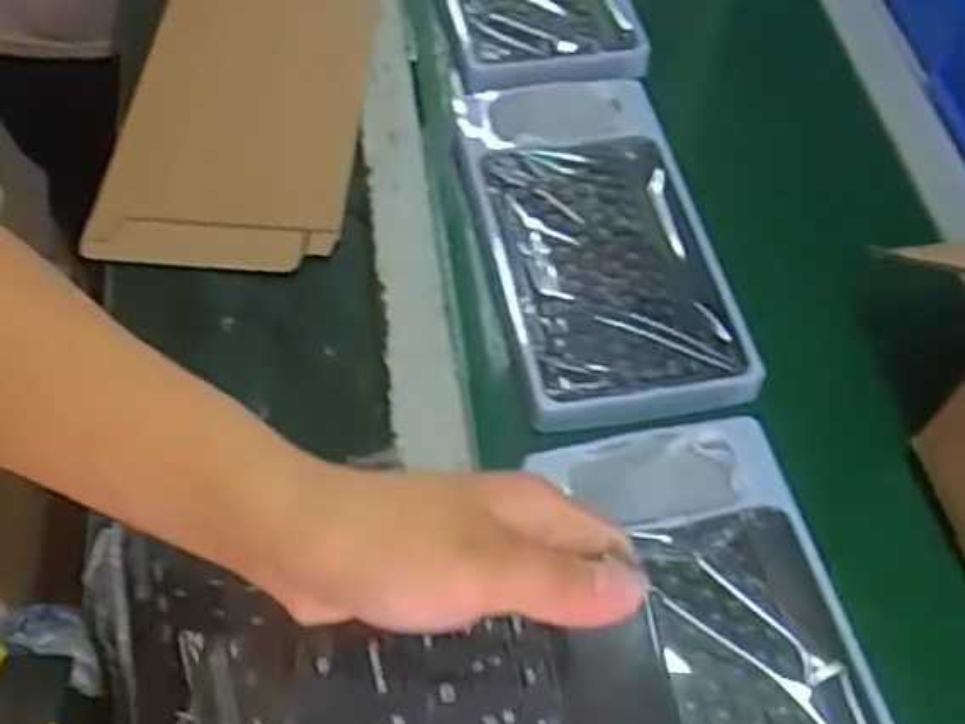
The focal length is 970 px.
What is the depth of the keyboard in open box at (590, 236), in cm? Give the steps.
Endpoints: (555, 83), (655, 420)
Real span ≈ 27.5 cm
Apparent span = √((655 - 555)² + (420 - 83)²) = 352 px
Distance from the camera = focal length × real span / apparent span = 970 × 27.5 / 352 = 75.8 cm
